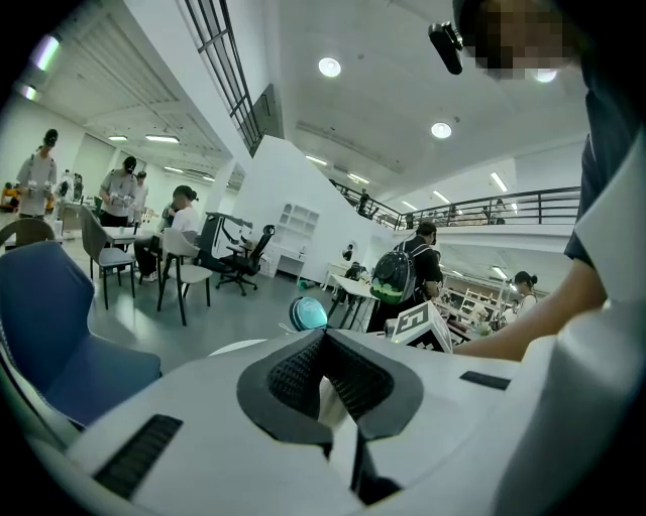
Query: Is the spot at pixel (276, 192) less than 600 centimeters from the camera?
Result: Yes
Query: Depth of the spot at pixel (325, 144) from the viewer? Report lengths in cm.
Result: 714.2 centimeters
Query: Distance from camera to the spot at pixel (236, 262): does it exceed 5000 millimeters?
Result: No
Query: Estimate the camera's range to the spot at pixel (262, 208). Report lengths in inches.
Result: 163.3 inches
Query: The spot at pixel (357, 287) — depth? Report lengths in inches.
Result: 76.4 inches
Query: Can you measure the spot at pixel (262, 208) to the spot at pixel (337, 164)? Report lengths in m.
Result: 6.710 meters
